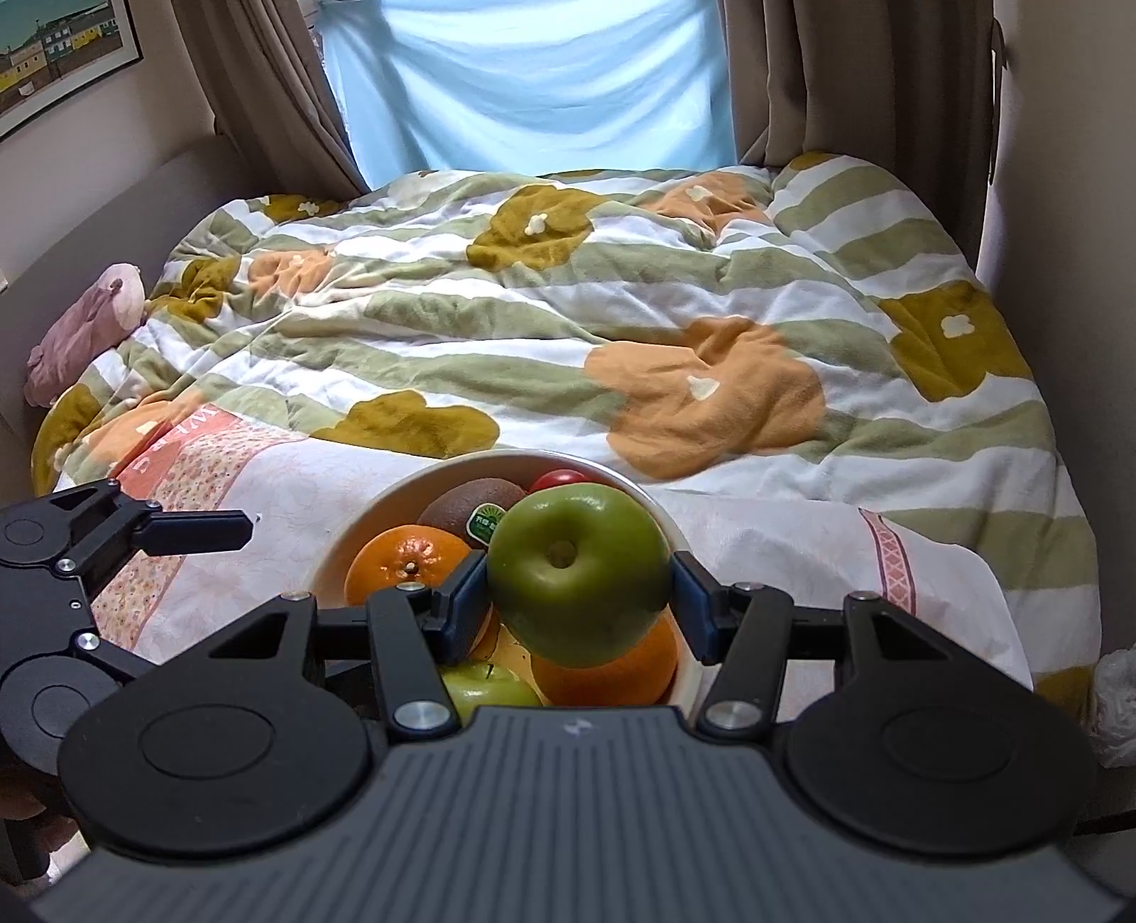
Does the green apple at (577, 559) have a width below 2.4 centimeters? no
Okay, so there's the kiwi at (467, 510). Is the green apple at (577, 559) farther from the camera than that, or closer? closer
